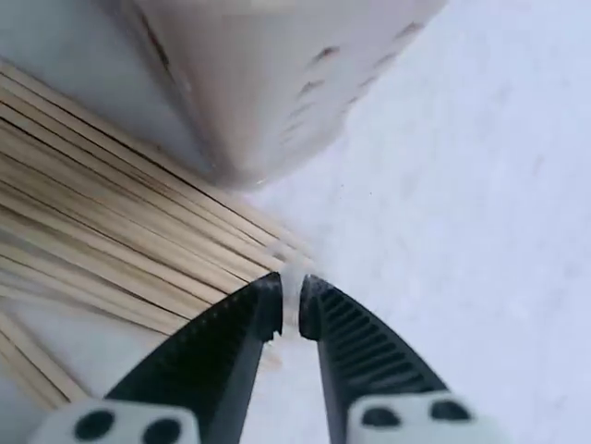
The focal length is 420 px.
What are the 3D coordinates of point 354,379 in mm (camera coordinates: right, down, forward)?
(10, 33, 87)

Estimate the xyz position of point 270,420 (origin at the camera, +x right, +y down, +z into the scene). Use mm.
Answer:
(-16, 92, 195)

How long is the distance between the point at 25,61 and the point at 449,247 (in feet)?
0.713

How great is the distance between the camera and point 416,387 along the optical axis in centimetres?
8.4

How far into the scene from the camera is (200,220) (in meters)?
0.192

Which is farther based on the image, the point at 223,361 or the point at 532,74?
the point at 532,74

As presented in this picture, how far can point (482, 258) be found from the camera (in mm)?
211

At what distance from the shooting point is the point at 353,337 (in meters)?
0.102

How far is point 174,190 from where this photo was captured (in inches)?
7.52

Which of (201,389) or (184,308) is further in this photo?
(184,308)

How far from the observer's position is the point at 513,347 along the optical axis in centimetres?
21.2

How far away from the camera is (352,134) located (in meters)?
0.204

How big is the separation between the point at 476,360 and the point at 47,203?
21.6 cm

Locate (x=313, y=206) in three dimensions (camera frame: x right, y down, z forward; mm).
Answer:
(4, -8, 201)

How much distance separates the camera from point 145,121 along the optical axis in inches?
7.57

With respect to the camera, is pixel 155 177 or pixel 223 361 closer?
pixel 223 361

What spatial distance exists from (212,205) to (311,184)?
0.048m

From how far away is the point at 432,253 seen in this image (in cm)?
20.8

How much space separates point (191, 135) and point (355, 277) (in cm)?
10.3

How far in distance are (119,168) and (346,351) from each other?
0.142 meters

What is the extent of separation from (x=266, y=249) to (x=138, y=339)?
7.1 cm
